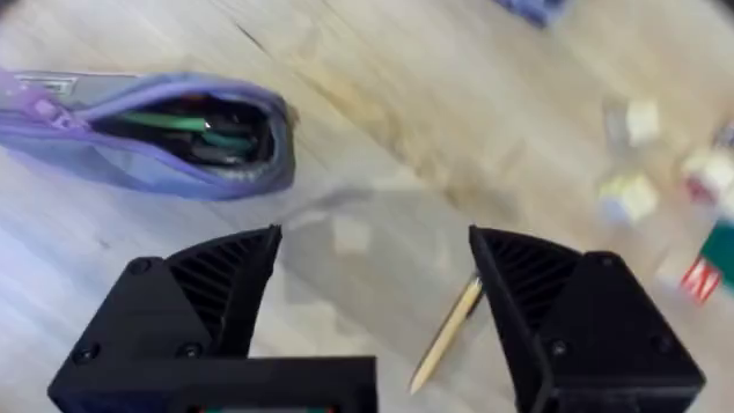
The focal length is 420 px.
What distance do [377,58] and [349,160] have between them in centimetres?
9.3

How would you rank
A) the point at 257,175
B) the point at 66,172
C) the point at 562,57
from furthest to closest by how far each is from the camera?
the point at 562,57 → the point at 66,172 → the point at 257,175

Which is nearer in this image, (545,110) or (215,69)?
(215,69)

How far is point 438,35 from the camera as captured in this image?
373 mm

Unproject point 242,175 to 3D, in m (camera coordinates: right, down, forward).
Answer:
(-0.089, -0.022, 0.304)

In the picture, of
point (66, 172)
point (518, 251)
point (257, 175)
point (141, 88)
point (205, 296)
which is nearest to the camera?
point (205, 296)

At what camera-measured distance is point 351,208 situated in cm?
37.0

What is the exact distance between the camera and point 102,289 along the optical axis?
0.355 meters

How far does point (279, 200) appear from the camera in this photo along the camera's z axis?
14.36 inches

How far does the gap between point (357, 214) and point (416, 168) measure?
6.6 cm

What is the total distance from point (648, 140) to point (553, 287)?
0.341 m

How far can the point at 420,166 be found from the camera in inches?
14.75

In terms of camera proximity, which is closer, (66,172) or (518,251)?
(518,251)

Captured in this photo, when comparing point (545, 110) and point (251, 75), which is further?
point (545, 110)

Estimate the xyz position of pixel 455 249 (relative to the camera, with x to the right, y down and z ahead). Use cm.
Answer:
(7.9, 3.8, 38.0)

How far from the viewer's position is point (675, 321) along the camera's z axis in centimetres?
40.0

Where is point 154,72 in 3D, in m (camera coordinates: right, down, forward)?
(-0.177, -0.112, 0.352)

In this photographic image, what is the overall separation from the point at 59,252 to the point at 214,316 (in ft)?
1.005

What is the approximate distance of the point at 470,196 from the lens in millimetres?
380

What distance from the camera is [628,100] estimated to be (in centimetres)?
39.2

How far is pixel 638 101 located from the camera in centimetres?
39.3

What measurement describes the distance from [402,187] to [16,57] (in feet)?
1.089

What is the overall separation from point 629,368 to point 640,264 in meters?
0.352
